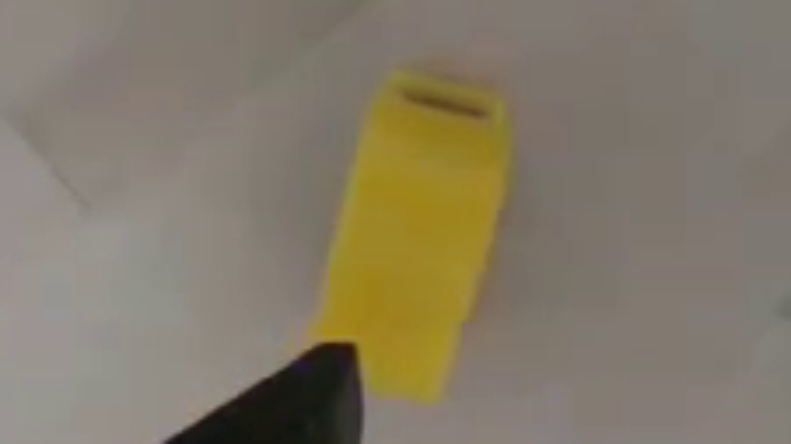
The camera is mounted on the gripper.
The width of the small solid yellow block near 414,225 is 1.7 cm.
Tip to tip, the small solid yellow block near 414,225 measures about 3.9 cm.
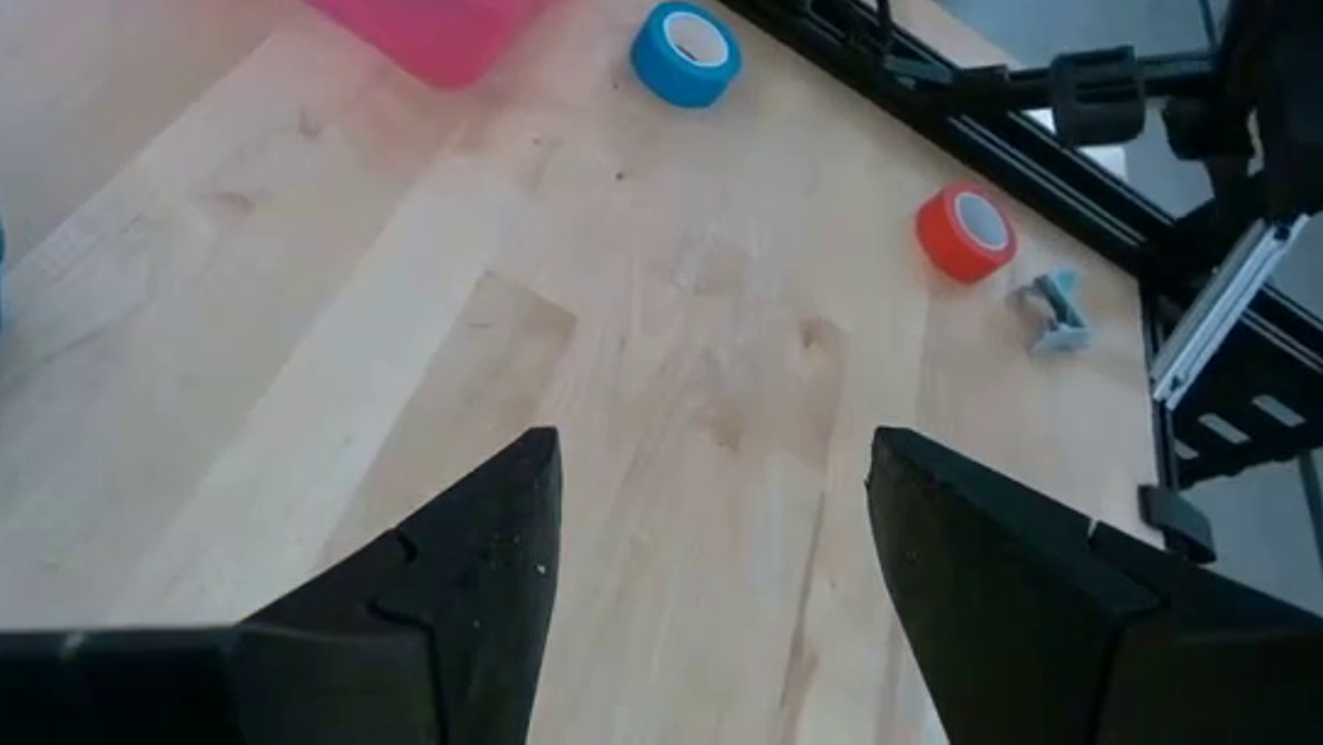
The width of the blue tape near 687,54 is 6.1 cm.
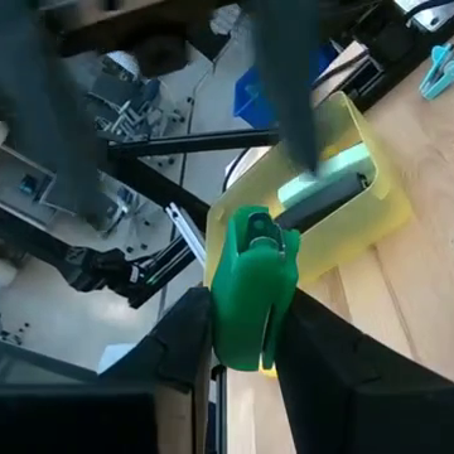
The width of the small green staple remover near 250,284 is 1.8 cm.
